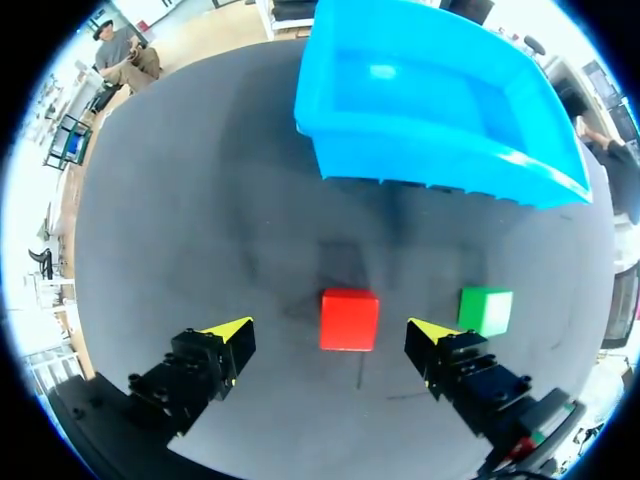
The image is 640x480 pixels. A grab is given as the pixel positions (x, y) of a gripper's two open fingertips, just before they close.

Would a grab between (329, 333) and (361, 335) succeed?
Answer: No

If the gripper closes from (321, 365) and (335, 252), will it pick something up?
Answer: Yes

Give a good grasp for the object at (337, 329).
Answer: [[305, 312], [387, 314]]

